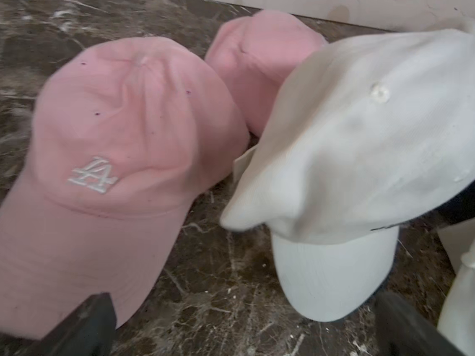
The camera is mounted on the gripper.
Input: Going to the cream-white cap lettered COLORADO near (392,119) and then back again, does the gripper move rightward first, in the camera's view?
Output: yes
Input: Is the gripper's right side, from the camera's view, the side facing the cream-white cap lettered COLORADO?
Output: yes
Input: Suppose a sound pulse were emitted from the camera. Which would it hit sooner, the cream-white cap lettered COLORADO or the tagged cap near (140,133)?
Output: the cream-white cap lettered COLORADO
Input: Should someone behind the camera, looking the same way, grab the tagged cap near (140,133) with their right or left hand if they want to reach across their body?
Output: right
Input: Say the tagged cap near (140,133) is blown leftward. Does it drift toward the edge or the middle of the image?
Output: the edge
